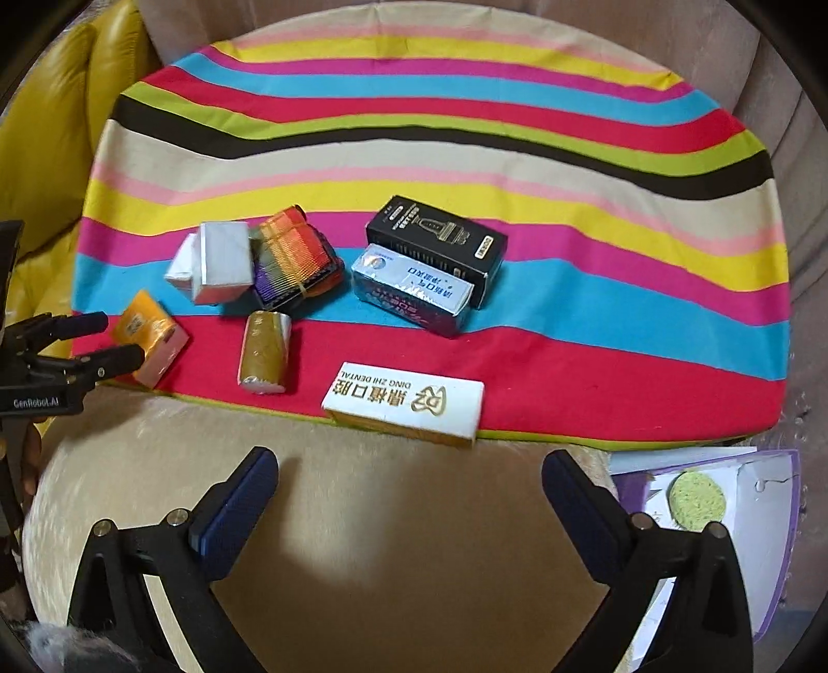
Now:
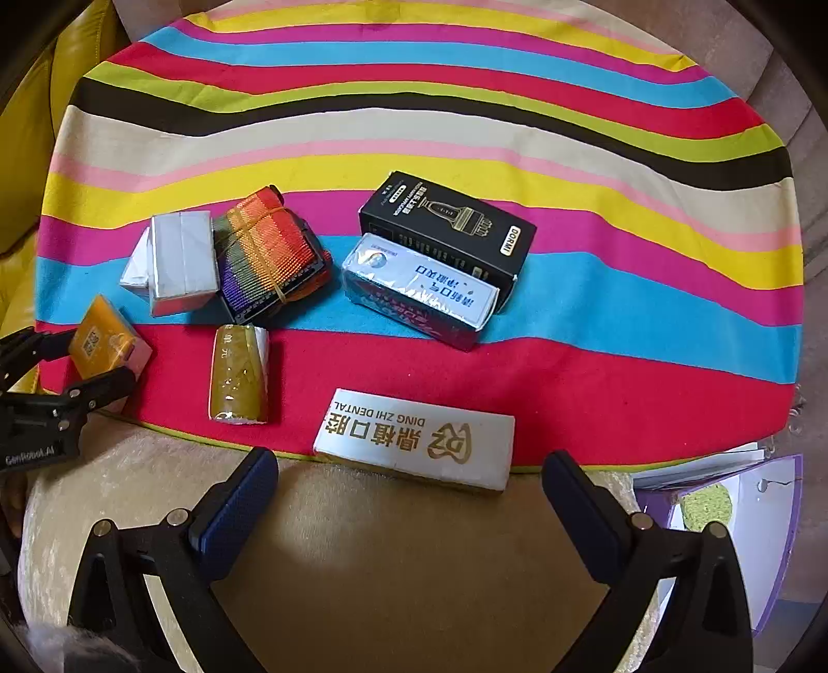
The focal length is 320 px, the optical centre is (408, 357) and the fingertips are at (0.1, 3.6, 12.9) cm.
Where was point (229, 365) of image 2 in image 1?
[257, 342]
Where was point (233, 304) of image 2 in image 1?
[263, 296]
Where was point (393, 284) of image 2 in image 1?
[389, 282]
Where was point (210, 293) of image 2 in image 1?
[246, 286]
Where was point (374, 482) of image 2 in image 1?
[369, 435]
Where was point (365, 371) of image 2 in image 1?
[367, 352]
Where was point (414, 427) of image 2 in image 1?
[402, 388]
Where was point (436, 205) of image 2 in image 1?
[426, 221]
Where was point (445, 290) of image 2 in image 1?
[430, 285]
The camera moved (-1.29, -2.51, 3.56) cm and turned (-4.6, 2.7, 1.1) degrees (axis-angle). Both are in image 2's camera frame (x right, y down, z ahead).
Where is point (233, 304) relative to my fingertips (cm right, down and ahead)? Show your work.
Same point in image 1: (263, 296)
Lens distortion: large, but it mostly cancels out here
Without the rotation = (263, 296) rotated by (4.6, -2.7, -1.1) degrees = (240, 270)
Disparity in y = 270 - 304 = -34 px
Pixels from centre = 270 - 357 = -87 px
Depth = (focal length × move down - pixels from centre × move ahead) / disparity = (320 × (-2.51) - (-87) × 3.56) / (-34) = (-803.2 - (-309.72)) / (-34) = -493.48 / (-34) = 14.5 cm
Right of the camera ≈ -9.0 cm
Down from the camera ≈ -2.7 cm
Offset = (right, down, depth) - fingertips = (-9.0, -2.7, 14.5) - (0.1, 3.6, 12.9) = (-9.1, -6.3, 1.6) cm
Between the fingers? no
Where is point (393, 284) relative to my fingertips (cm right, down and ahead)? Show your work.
Same point in image 1: (389, 282)
Lens distortion: small
Without the rotation = (389, 282) rotated by (4.6, -2.7, -1.1) degrees = (371, 254)
Disparity in y = 254 - 284 = -30 px
Pixels from centre = 254 - 357 = -103 px
Depth = (focal length × move down - pixels from centre × move ahead) / disparity = (320 × (-2.51) - (-103) × 3.56) / (-30) = (-803.2 - (-366.68)) / (-30) = -436.52 / (-30) = 14.6 cm
Right of the camera = (x - centre x) × depth / focal length = (393 - 408) × 14.6 / 320 = -0.7 cm
Down from the camera = (y - centre y) × depth / focal length = (284 - 357) × 14.6 / 320 = -3.3 cm
Offset = (right, down, depth) - fingertips = (-0.7, -3.3, 14.6) - (0.1, 3.6, 12.9) = (-0.8, -6.9, 1.7) cm
Between the fingers? no
